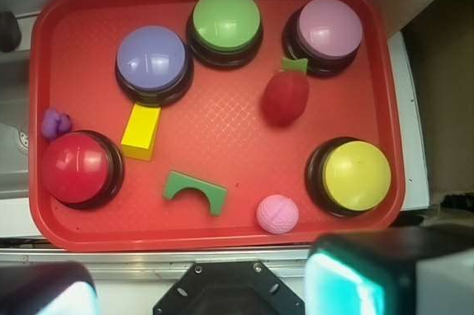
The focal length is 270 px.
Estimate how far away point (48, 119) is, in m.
0.287
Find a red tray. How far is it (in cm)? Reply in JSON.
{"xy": [223, 136], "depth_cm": 30.6}
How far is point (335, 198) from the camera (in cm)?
27.1
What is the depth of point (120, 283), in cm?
29.6
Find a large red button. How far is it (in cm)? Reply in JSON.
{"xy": [78, 168], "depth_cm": 26.9}
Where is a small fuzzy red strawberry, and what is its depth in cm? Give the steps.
Position in the image: (285, 98)
Endpoints: (262, 95), (306, 102)
Size in the image = √((306 - 262)² + (102 - 95)²) = 45 px
Actual size ≈ 4.5 cm
Distance = focal length × actual size / size in the image = 270 × 4.5 / 45 = 27.0 cm
